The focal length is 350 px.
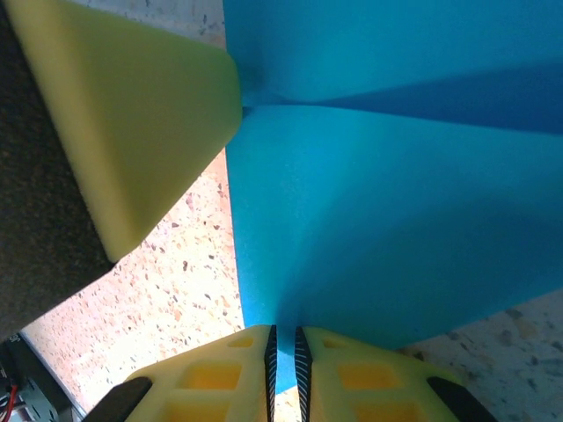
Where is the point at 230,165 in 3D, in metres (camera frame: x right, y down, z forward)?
(-0.014, -0.013, 0.090)

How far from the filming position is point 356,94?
0.065 meters

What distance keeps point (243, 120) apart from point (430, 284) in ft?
0.181

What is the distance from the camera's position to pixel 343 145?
0.070m

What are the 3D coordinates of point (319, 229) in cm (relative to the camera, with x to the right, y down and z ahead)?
(0.8, 0.4, 7.9)

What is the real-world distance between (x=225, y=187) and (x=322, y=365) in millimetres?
51

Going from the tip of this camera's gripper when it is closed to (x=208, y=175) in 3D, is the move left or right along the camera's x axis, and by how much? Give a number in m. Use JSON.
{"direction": "left", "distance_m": 0.022}

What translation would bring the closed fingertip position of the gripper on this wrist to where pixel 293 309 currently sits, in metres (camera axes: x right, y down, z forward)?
(0.001, -0.009, -0.002)

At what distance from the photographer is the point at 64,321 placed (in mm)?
211

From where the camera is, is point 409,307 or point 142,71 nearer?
point 142,71

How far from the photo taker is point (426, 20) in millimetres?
55

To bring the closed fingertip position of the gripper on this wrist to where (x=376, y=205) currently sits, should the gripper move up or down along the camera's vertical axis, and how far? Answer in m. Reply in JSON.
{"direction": "up", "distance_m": 0.036}

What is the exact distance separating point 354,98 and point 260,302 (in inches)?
2.39

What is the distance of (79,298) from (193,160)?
0.165m

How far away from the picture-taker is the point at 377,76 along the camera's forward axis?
0.062 m

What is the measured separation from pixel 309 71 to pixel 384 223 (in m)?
0.034

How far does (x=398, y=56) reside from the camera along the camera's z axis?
0.193 feet

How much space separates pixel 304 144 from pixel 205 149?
0.88 inches

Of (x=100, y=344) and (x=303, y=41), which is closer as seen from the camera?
(x=303, y=41)

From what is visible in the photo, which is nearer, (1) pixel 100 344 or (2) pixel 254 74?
(2) pixel 254 74

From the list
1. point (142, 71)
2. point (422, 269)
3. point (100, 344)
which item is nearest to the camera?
point (142, 71)

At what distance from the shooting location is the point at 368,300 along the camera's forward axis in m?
0.077

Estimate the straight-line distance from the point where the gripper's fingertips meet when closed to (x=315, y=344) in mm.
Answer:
18

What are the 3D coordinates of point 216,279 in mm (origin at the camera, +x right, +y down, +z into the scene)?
(-21, 20, 108)

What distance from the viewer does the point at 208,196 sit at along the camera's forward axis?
0.099 meters

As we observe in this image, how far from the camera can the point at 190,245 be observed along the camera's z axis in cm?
11.1

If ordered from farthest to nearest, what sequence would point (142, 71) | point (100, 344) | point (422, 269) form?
point (100, 344), point (422, 269), point (142, 71)
